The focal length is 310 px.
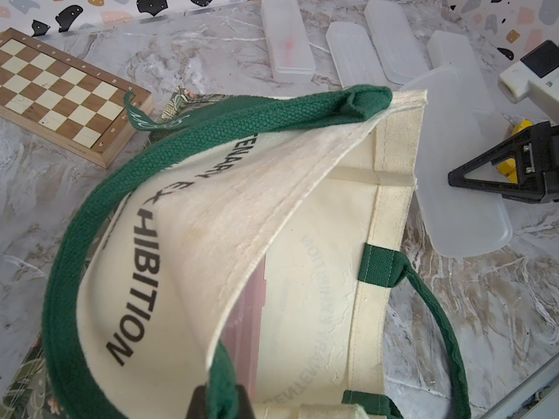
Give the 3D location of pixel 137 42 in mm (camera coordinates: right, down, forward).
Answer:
(-240, -262, 498)

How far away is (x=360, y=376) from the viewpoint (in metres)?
0.30

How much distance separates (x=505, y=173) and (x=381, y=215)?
0.657ft

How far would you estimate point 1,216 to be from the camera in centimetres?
30.6

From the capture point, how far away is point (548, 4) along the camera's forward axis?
72.6 cm

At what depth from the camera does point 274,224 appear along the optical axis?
4.18 inches

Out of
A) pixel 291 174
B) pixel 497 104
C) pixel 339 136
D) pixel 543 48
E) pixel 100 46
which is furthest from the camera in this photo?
pixel 497 104

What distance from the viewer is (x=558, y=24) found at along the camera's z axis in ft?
2.38

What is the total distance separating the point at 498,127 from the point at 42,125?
727 mm

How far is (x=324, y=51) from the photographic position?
0.61 m

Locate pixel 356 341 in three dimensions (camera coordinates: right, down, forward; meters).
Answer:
(0.071, 0.119, 0.305)

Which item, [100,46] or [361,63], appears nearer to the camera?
[100,46]

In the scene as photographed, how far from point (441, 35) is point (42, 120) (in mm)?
735

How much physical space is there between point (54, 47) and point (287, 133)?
495 millimetres

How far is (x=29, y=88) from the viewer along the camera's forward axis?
0.36 m

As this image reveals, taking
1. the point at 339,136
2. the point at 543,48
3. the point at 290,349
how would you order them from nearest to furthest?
the point at 339,136, the point at 290,349, the point at 543,48

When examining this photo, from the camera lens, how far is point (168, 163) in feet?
0.51

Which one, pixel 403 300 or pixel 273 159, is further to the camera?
pixel 403 300

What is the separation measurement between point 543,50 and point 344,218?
0.27 meters

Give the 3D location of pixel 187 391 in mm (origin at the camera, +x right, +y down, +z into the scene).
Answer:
(-31, 56, 94)

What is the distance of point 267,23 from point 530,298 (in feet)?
1.90

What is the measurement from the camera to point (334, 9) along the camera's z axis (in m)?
0.70
